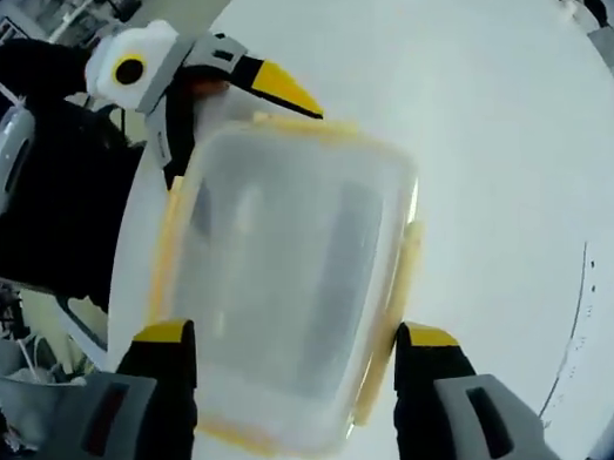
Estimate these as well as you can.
Prompt: What's the 3D distance the box near (283, 272) to the white table near (492, 108)? A rough figure will do.
Response: 28 cm

Prompt: How far away does the white table near (492, 108) sit from the point where this was shot? A rough figure will do.
Response: 20 cm

Prompt: Between the spot at pixel (227, 366) and the spot at pixel (119, 62), how far is it? A rough figure will do.
Response: 27 cm

Prompt: How far off is the box near (283, 272) from whoever took this picture? A rough figure will do.
Response: 20 cm

